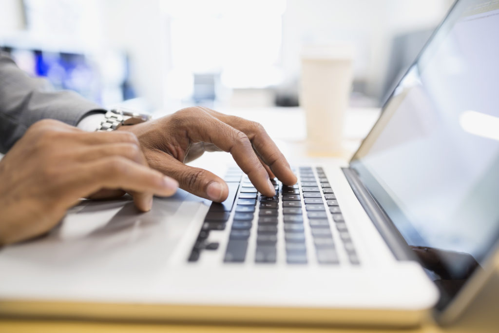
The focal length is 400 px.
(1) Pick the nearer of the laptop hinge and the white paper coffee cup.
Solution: laptop hinge
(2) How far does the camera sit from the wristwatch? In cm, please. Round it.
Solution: 42
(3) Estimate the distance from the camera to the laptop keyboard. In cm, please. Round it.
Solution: 27
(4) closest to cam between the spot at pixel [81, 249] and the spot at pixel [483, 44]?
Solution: spot at pixel [81, 249]
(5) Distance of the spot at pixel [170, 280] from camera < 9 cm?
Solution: No
